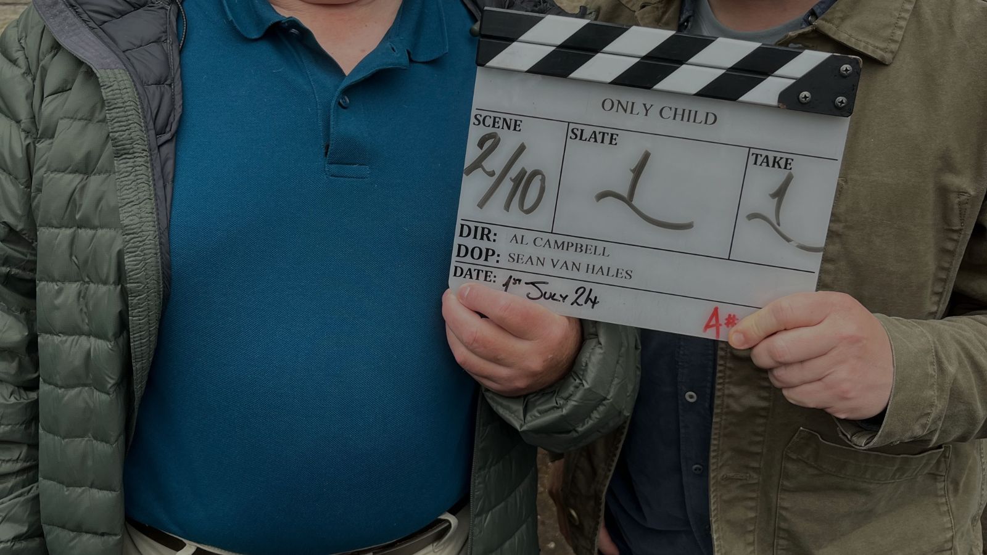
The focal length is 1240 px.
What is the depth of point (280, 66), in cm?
107.9
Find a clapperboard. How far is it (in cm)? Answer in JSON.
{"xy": [648, 169], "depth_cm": 96.6}
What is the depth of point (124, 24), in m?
1.048
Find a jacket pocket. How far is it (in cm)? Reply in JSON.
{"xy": [862, 502], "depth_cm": 111.0}
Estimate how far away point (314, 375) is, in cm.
104.9
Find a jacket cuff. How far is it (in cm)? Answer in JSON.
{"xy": [903, 389], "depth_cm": 98.5}
